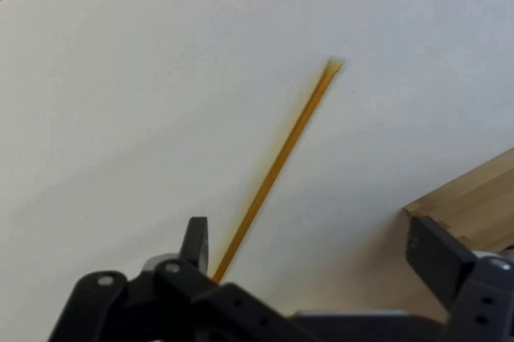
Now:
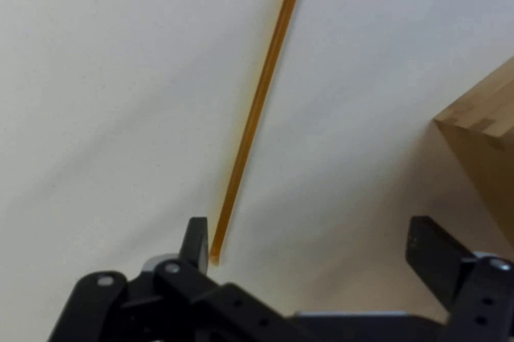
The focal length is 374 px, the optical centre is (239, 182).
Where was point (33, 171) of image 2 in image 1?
[71, 201]
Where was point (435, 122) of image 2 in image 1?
[403, 210]
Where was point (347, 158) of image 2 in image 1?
[330, 227]
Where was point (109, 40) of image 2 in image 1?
[160, 109]
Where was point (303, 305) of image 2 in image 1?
hidden
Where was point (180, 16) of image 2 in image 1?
[221, 101]
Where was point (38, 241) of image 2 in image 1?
[61, 258]
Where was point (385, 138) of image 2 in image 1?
[363, 216]
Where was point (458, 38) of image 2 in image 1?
[430, 151]
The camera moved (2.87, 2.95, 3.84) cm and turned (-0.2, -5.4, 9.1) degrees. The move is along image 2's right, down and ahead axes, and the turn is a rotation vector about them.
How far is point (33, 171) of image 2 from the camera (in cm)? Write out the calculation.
Match in image 1: (71, 201)
Lens distortion: small
Without the rotation = (71, 201) rotated by (0.2, 5.4, -9.1) degrees = (116, 222)
Shift in x = 116 - 33 = 83 px
Pixels from centre = 116 - 239 = -123 px
Depth = (focal length * move right - pixels from centre * move ahead) / shift = (374 * 2.87 - (-123) * 3.84) / 83 = (1073.38 - (-472.32)) / 83 = 1545.7 / 83 = 18.6 cm
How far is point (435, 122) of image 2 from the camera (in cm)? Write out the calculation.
Match in image 1: (403, 210)
Lens distortion: small
Without the rotation = (403, 210) rotated by (0.2, 5.4, -9.1) degrees = (449, 180)
Shift in y = 180 - 122 = 58 px
Pixels from centre = 180 - 182 = -2 px
Depth = (focal length * move down - pixels from centre * move ahead) / shift = (374 * 2.95 - (-2) * 3.84) / 58 = (1103.3 - (-7.68)) / 58 = 1110.98 / 58 = 19.2 cm
